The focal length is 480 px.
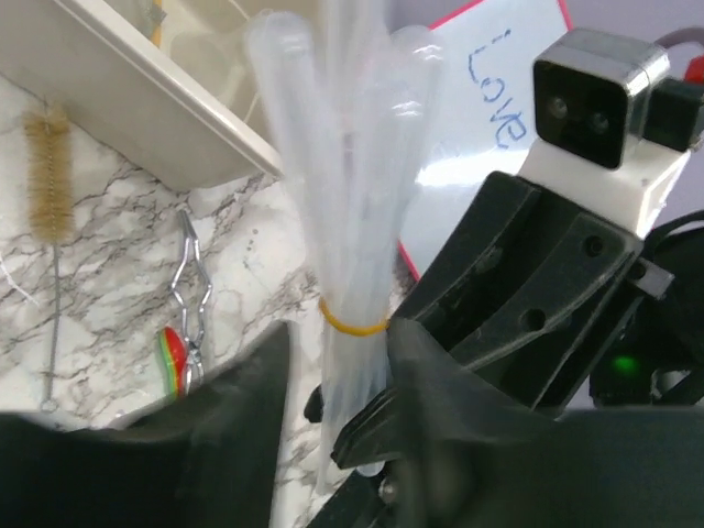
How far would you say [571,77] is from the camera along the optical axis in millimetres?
171

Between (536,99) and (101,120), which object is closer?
(536,99)

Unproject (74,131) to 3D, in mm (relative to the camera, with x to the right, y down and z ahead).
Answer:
(-203, -97, 355)

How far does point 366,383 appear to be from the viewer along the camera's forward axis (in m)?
0.15

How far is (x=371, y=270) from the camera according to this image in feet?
0.43

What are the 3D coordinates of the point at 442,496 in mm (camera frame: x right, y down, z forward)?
(12, 31, 62)

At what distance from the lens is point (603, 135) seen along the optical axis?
175 millimetres

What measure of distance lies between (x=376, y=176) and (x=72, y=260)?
300 millimetres

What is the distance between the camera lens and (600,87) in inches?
6.46

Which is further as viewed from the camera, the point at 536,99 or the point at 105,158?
the point at 105,158

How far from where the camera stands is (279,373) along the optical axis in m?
0.12

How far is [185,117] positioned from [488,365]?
227 millimetres

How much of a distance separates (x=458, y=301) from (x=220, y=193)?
1.032 ft

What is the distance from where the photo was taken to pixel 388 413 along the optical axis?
0.505ft

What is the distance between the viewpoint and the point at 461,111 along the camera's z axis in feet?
1.83

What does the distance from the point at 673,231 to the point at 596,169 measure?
0.09m

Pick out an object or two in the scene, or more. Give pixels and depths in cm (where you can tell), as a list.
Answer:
- yellow rubber band [355,331]
- bristle brush [48,187]: 32.6 cm

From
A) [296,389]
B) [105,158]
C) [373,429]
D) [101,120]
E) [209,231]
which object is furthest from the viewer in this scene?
[296,389]
